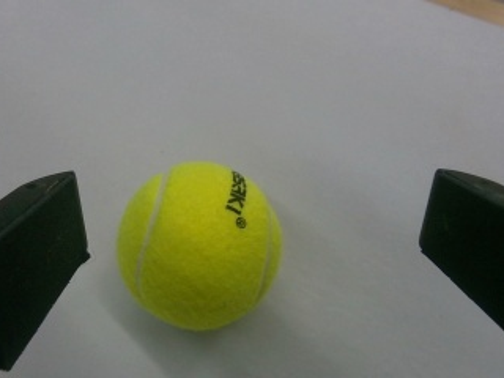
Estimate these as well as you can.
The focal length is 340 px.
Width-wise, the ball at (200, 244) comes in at 6.1 cm.
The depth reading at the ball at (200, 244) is 11.1 cm.
